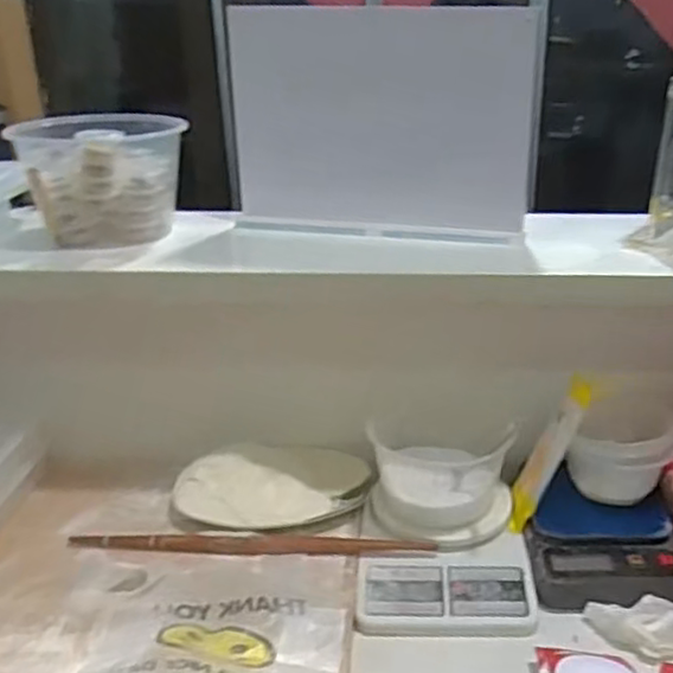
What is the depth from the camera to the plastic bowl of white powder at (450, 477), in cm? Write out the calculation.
Opposite edges: (366, 433), (517, 433)
True size parallel to the image plane ~ 15.2 cm
Size in the image = 517 - 366 = 151 px
Focal length ~ 760 px
Depth = focal length * true size / size in the image = 760 * 15.2 / 151 = 76.5 cm
